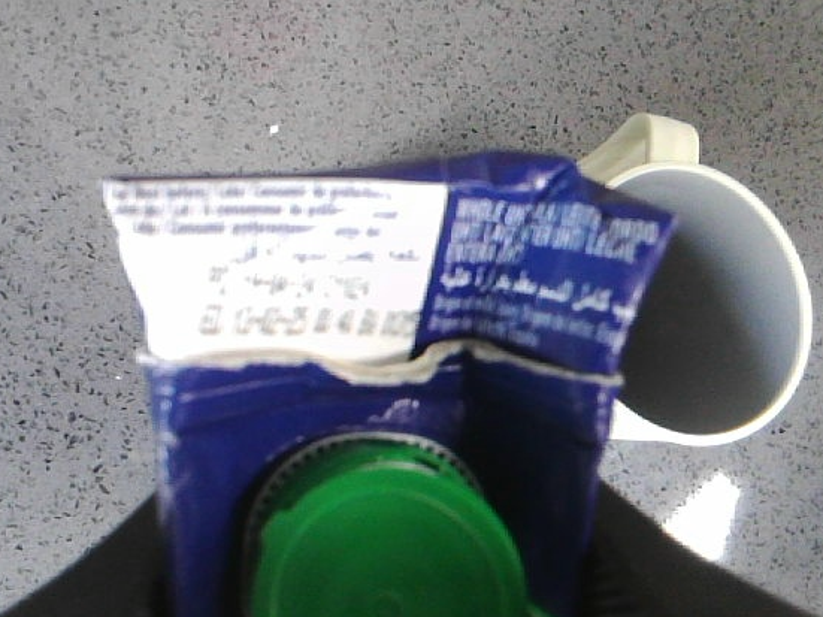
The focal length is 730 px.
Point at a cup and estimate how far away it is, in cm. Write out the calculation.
Pixel: (722, 333)
Edges: (681, 122), (720, 442)
Span in pixels = √((720 - 681)² + (442 - 122)²) = 322 px
Actual span ≈ 10.4 cm
Depth = focal length · actual span / span in pixels = 730 · 10.4 / 322 = 23.6 cm
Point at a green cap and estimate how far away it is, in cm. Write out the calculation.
Pixel: (389, 587)
Edges: (256, 565), (520, 565)
Span in pixels = 520 - 256 = 264 px
Actual span ≈ 2.8 cm
Depth = focal length · actual span / span in pixels = 730 · 2.8 / 264 = 7.7 cm
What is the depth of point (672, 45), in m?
0.353
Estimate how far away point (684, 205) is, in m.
0.242
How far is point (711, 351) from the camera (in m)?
0.253
